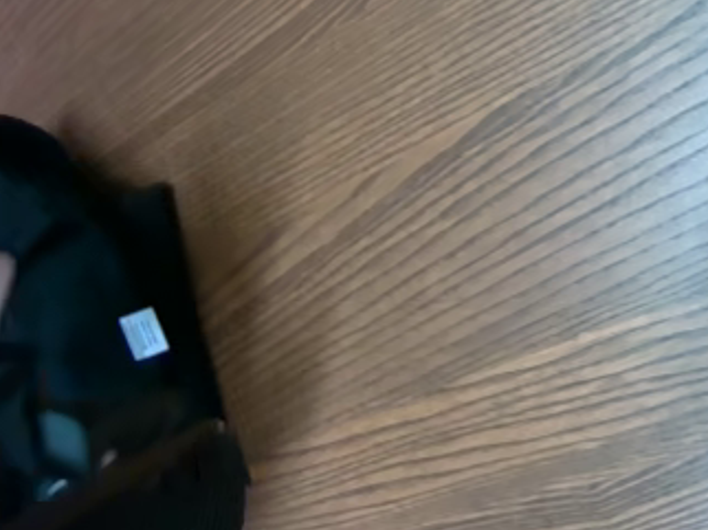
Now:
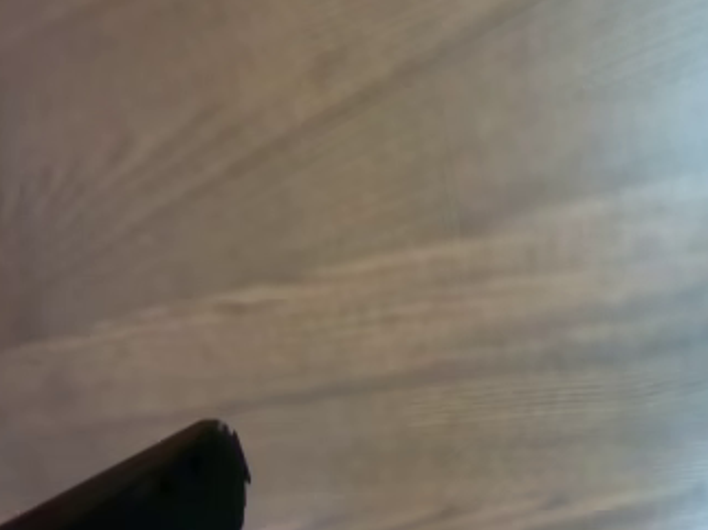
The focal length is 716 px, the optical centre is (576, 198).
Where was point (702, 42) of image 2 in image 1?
[635, 178]
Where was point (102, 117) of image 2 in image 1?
hidden
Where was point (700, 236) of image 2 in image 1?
[664, 372]
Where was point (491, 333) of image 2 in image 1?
[470, 494]
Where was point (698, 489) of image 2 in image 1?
out of view
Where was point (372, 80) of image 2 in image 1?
[320, 248]
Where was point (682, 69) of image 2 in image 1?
[620, 206]
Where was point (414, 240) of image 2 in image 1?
[381, 405]
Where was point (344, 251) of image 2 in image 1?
[313, 423]
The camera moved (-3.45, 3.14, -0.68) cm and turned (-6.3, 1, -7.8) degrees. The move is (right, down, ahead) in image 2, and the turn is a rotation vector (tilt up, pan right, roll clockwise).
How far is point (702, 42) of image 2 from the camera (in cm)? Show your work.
Match in image 1: (635, 178)
Lens distortion: small
Without the rotation = (635, 178) rotated by (6.3, -1, 7.8) degrees = (630, 106)
Shift in x = 630 - 702 = -72 px
Pixels from centre = 630 - 576 = 54 px
Depth = (focal length · move right - pixels from centre · move ahead) / shift = (716 · (-3.45) - 54 · (-0.68)) / (-72) = (-2470.2 - (-36.72)) / (-72) = -2433.48 / (-72) = 33.8 cm
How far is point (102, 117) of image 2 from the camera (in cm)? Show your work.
Match in image 1: hidden, so can't triangulate
Estimated depth ≈ 48.4 cm
